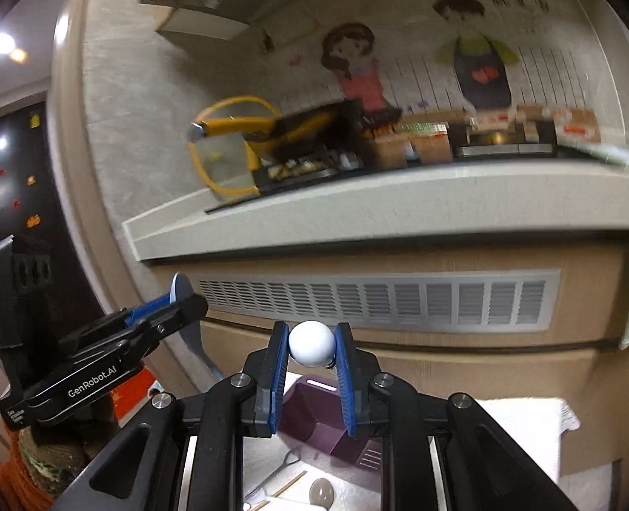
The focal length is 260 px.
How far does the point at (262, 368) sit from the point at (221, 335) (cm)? Approx. 50.9 cm.
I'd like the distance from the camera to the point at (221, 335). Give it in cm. Approx. 54.2 cm.
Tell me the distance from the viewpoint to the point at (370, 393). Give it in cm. Approx. 7.6 cm.
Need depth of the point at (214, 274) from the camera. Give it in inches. Approx. 17.6 in.
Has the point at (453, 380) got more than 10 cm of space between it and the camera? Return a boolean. True
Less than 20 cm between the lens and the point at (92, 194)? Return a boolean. False
